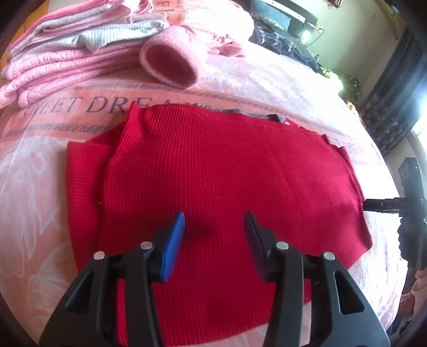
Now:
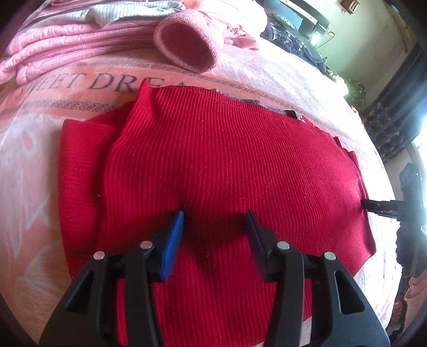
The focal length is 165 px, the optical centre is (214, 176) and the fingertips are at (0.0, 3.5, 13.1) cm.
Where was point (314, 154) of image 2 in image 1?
[295, 154]
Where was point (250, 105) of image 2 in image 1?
[231, 114]
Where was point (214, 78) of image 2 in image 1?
[198, 92]
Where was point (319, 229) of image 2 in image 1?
[299, 225]
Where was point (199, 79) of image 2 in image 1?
[183, 95]
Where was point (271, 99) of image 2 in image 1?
[254, 105]
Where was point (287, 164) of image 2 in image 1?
[264, 166]
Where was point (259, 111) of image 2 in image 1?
[239, 119]
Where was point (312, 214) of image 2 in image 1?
[289, 210]
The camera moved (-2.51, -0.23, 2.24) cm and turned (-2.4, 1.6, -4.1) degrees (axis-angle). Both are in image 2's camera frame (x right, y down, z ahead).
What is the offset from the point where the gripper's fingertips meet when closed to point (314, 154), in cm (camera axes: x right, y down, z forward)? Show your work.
Same point in image 1: (295, 154)
Lens distortion: too large to triangulate
Depth by eye ≈ 20.3 cm
Right of the camera ≈ 14.4 cm
Down from the camera ≈ -3.1 cm
From the fingertips = (right, down, depth) - fingertips = (14.4, -3.1, 20.3) - (0.0, 3.5, 13.1) = (14.4, -6.6, 7.2) cm
Between the fingers? no
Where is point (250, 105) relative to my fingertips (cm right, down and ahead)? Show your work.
Same point in image 1: (231, 114)
Lens distortion: too large to triangulate
Depth by eye ≈ 21.7 cm
Right of the camera ≈ 5.2 cm
Down from the camera ≈ -10.1 cm
From the fingertips = (right, down, depth) - fingertips = (5.2, -10.1, 21.7) - (0.0, 3.5, 13.1) = (5.2, -13.6, 8.6) cm
Between the fingers? no
